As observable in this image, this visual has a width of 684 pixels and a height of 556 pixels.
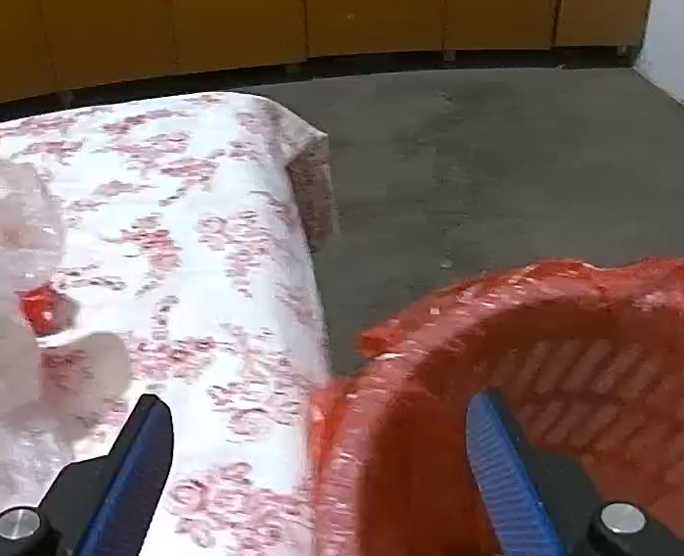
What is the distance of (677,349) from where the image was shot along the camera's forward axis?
0.30 m

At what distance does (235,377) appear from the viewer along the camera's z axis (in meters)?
0.27

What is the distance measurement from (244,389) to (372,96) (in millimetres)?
1523

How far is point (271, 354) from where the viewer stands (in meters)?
0.28

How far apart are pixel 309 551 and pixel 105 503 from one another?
0.15 meters

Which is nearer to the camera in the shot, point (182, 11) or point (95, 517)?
point (95, 517)

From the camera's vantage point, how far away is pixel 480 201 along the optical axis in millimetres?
1270

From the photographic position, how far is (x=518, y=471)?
3.54 inches

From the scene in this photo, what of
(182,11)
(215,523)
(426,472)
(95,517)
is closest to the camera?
(95,517)

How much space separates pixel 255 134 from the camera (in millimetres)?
454

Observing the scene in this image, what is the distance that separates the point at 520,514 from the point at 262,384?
0.624 ft

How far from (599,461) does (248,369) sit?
249 mm

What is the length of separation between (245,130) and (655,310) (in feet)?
1.04

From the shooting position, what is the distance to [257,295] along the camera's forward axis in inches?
12.18

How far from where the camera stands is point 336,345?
96.6cm

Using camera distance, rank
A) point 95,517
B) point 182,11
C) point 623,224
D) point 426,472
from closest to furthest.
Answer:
point 95,517 → point 426,472 → point 623,224 → point 182,11

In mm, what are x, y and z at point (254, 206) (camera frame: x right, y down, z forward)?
(-54, -45, 371)

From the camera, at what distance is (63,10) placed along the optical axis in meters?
1.44

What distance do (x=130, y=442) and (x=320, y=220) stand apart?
581 millimetres

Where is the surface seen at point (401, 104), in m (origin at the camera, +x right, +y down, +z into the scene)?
(0.168, -0.482, 1.631)

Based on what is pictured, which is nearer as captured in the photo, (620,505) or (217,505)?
(620,505)

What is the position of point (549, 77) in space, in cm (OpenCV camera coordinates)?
(67.3, -63.7, 179.2)

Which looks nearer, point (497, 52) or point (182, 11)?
point (182, 11)
